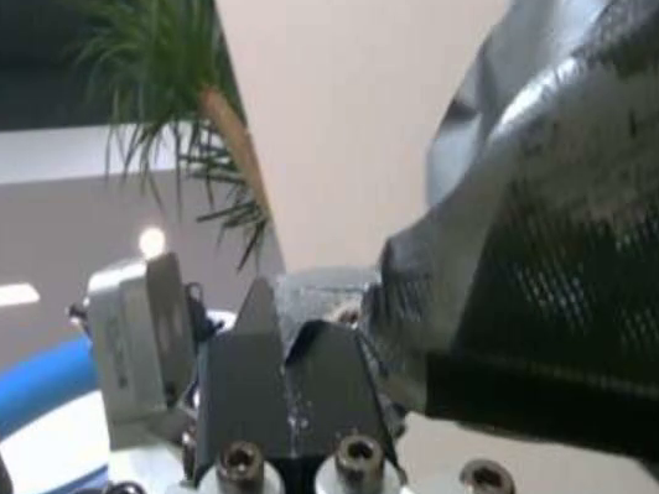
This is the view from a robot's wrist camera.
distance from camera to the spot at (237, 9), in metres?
0.911m
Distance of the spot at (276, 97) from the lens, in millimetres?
803mm
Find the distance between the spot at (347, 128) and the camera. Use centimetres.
64.2cm
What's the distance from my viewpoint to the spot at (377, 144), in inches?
23.3in
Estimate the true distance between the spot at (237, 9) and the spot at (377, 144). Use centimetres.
41.8cm
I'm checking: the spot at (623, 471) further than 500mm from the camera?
no
